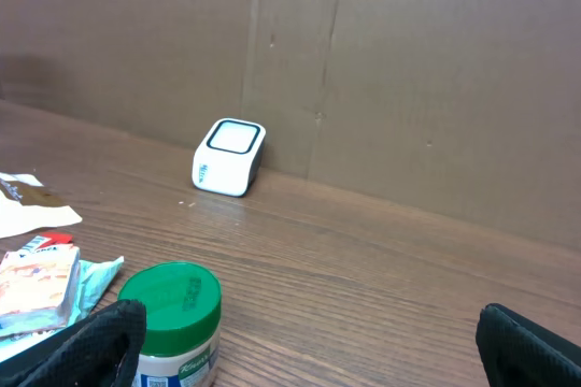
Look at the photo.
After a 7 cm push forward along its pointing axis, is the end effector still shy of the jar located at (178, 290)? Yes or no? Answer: yes
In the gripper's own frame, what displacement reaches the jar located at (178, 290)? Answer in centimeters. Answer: Go 9.2 cm to the left, 8.9 cm down and 11.5 cm forward.
